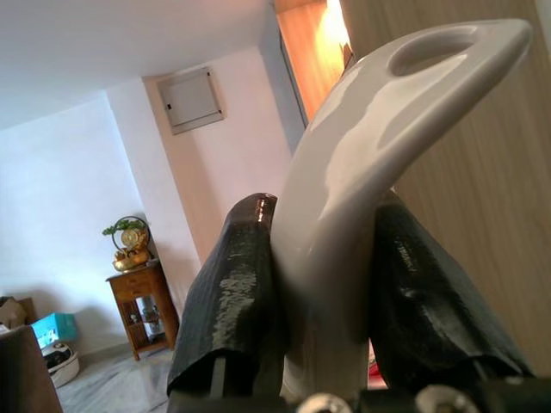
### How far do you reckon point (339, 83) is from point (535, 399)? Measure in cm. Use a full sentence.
Taking depth into account, point (339, 83) and point (535, 399) are 8.0 centimeters apart.

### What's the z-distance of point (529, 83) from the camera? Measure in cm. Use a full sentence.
The depth of point (529, 83) is 91.6 centimeters.

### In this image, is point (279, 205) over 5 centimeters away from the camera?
Yes

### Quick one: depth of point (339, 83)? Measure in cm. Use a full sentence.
The camera sees point (339, 83) at a depth of 7.0 centimeters.

